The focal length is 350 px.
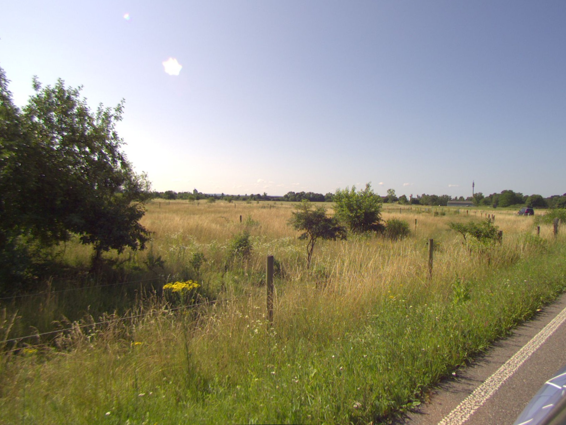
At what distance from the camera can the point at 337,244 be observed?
685 inches

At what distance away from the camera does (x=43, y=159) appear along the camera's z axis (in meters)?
8.23

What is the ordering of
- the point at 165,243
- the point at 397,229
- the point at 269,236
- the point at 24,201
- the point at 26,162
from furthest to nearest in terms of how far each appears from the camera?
1. the point at 397,229
2. the point at 269,236
3. the point at 165,243
4. the point at 24,201
5. the point at 26,162

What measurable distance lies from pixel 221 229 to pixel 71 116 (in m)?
10.1

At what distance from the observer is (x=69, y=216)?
8.61 meters

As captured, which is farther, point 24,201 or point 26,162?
point 24,201

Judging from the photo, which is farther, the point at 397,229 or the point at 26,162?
the point at 397,229

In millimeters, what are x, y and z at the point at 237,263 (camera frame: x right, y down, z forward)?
(-1586, 1717, 12286)

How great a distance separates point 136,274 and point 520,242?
14.6 meters

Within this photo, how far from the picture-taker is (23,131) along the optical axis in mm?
8205

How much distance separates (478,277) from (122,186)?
11367 mm

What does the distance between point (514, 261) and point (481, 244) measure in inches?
43.6

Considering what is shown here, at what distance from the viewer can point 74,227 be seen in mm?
8773

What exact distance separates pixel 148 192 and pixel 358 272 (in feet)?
26.4

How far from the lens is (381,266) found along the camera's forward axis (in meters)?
12.7

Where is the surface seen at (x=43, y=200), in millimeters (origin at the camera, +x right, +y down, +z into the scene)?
(-5993, -284, 8658)

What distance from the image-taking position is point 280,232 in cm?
1844

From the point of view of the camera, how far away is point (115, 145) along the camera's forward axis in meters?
10.7

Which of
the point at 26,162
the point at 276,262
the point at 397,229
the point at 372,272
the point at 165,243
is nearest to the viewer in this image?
the point at 26,162

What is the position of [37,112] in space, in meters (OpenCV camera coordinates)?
(-6.51, -2.54, 9.14)

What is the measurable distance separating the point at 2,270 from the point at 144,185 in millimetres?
5712

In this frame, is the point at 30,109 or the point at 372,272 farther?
the point at 372,272

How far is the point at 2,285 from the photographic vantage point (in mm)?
7973
